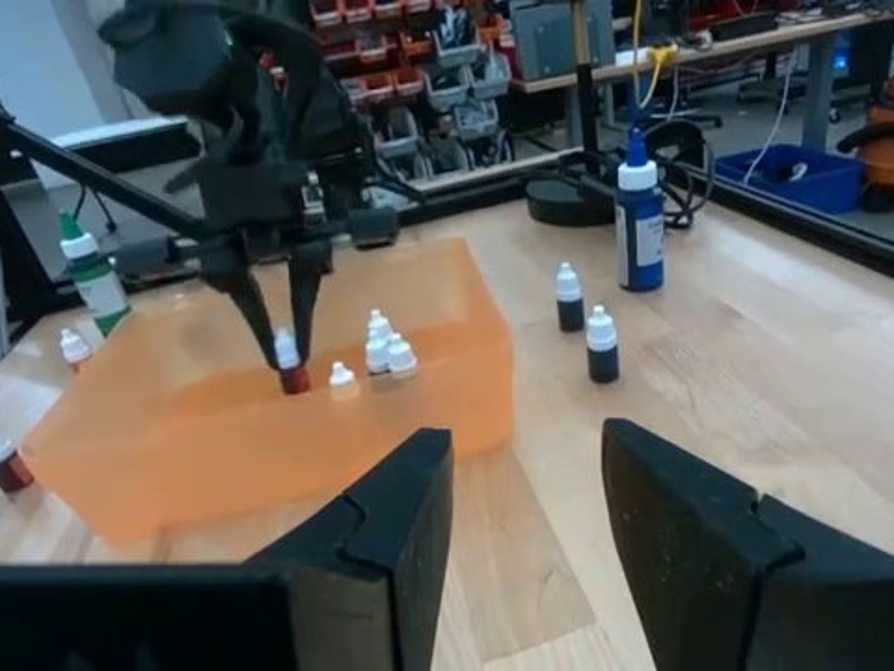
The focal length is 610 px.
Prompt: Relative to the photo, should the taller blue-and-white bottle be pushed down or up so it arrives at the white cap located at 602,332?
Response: down

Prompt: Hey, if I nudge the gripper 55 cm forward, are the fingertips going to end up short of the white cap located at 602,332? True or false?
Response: false

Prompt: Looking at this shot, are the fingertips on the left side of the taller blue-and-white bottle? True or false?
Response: true

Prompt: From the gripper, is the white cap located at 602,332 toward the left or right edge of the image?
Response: right

